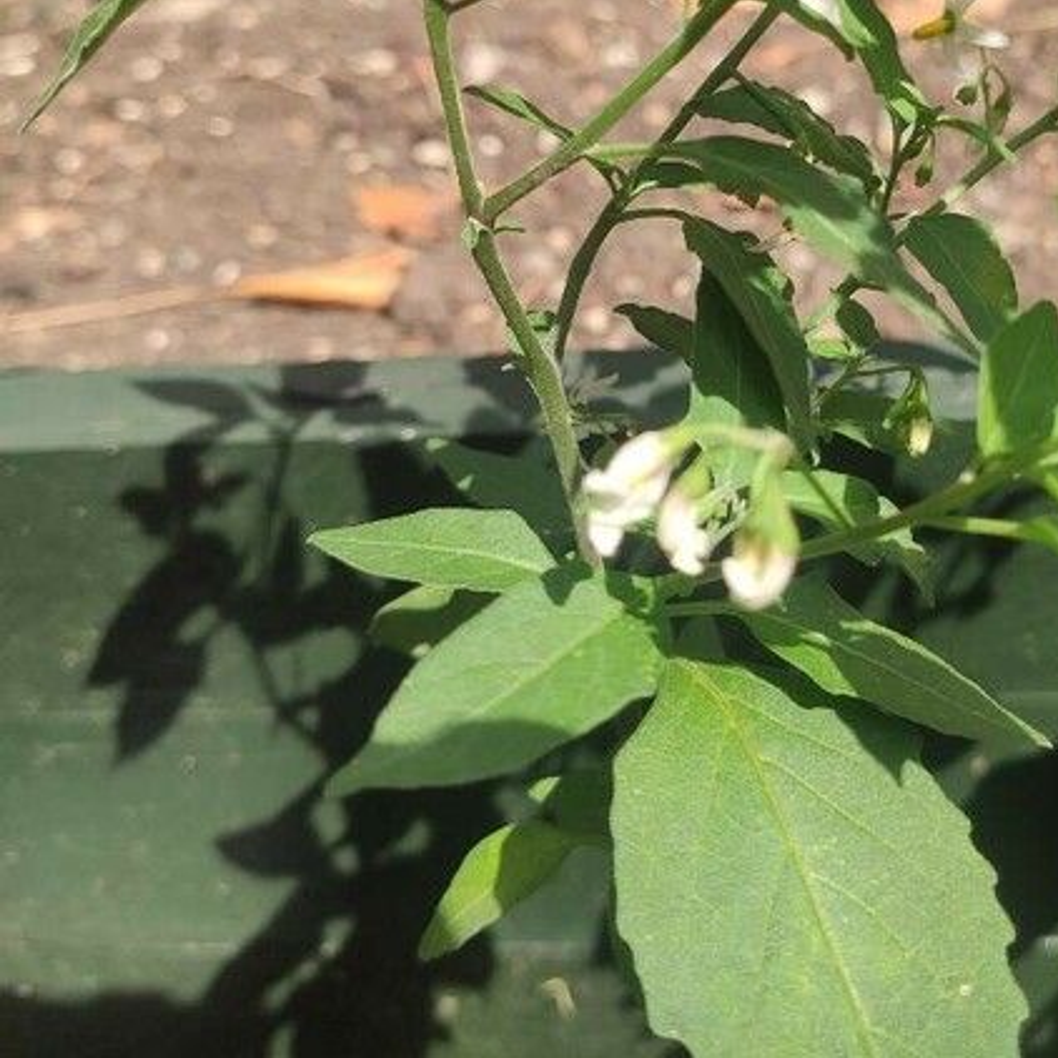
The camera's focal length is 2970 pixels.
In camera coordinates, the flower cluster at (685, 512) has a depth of 395mm.
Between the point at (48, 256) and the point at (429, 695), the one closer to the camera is the point at (429, 695).
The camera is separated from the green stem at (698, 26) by 420mm.
